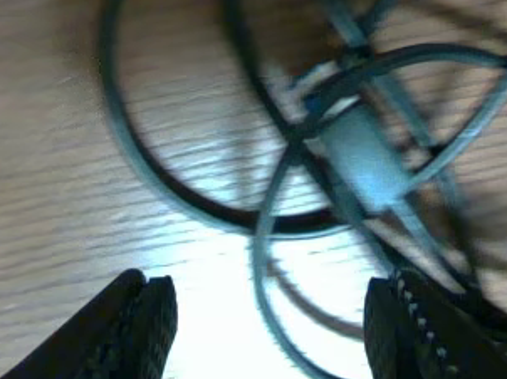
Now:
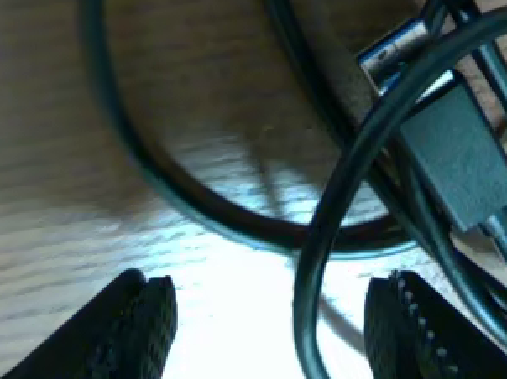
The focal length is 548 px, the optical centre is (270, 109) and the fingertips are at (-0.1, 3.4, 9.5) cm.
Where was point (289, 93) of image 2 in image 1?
[250, 113]
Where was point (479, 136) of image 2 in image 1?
[378, 143]
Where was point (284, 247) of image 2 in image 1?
[249, 229]
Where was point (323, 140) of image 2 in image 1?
[276, 147]
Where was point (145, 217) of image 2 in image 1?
[145, 207]
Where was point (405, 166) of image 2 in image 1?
[328, 167]
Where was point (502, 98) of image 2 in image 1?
[404, 116]
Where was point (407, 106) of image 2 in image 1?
[321, 120]
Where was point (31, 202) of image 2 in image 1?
[58, 197]
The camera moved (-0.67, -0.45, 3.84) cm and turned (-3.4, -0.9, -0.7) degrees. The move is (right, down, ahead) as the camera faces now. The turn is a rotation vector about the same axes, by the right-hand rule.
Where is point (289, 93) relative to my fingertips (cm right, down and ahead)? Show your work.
Match in image 1: (250, 113)
Lens distortion: small
Without the rotation = (250, 113) rotated by (3.4, 0.9, 0.7) degrees = (259, 80)
Shift in x = 259 - 289 = -30 px
Pixels from centre = 259 - 270 = -11 px
Depth = (focal length · move right - pixels from centre · move ahead) / shift = (548 · (-0.67) - (-11) · 3.84) / (-30) = (-367.16 - (-42.24)) / (-30) = -324.92 / (-30) = 10.8 cm
Right of the camera = (x - centre x) · depth / focal length = (289 - 270) · 10.8 / 548 = 0.4 cm
Down from the camera = (y - centre y) · depth / focal length = (93 - 109) · 10.8 / 548 = -0.3 cm
Offset = (right, down, depth) - fingertips = (0.4, -0.3, 10.8) - (-0.1, 3.4, 9.5) = (0.5, -3.7, 1.3) cm
If I closed now, would that point be between the fingertips? no
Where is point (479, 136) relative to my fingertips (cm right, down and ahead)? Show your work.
Match in image 1: (378, 143)
Lens distortion: small
Without the rotation = (378, 143) rotated by (3.4, 0.9, 0.7) degrees = (387, 112)
Shift in x = 387 - 479 = -92 px
Pixels from centre = 387 - 270 = 117 px
Depth = (focal length · move right - pixels from centre · move ahead) / shift = (548 · (-0.67) - 117 · 3.84) / (-92) = (-367.16 - 449.28) / (-92) = -816.44 / (-92) = 8.9 cm
Right of the camera = (x - centre x) · depth / focal length = (479 - 270) · 8.9 / 548 = 3.4 cm
Down from the camera = (y - centre y) · depth / focal length = (136 - 109) · 8.9 / 548 = 0.4 cm
Offset = (right, down, depth) - fingertips = (3.4, 0.4, 8.9) - (-0.1, 3.4, 9.5) = (3.5, -3.0, -0.6) cm
If I closed now, would that point be between the fingertips? no
